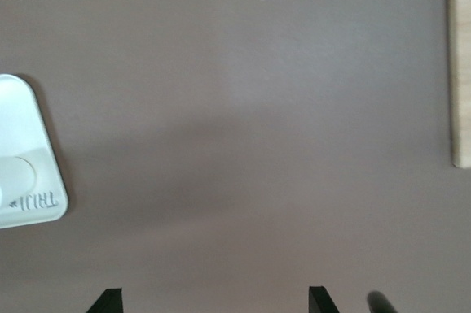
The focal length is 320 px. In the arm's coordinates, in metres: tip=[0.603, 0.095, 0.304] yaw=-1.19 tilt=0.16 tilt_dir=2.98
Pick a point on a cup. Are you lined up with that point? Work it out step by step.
Cup: pixel (3, 180)
Where the gripper would land: (243, 167)
Error right in the picture ≈ -0.315 m
Error up in the picture ≈ -0.003 m
Picture right, in the arm's axes = (cos(yaw), sin(yaw)) = (cos(-1.19), sin(-1.19)) = (0.372, -0.928)
Picture up, in the arm's axes = (-sin(yaw), cos(yaw)) = (0.928, 0.372)
Move = error right * picture right + error up * picture up = -0.315 * (0.372, -0.928) + (-0.003) * (0.928, 0.372) = (-0.120, 0.291) m
New position = tip + move = (0.603, 0.095) + (-0.120, 0.291) = (0.483, 0.386) m
Length of the move = sqrt((-0.120)^2 + 0.291^2) = 0.315 m
Lined up (within 0.02 m)? 0.315 >= 0.02, so no
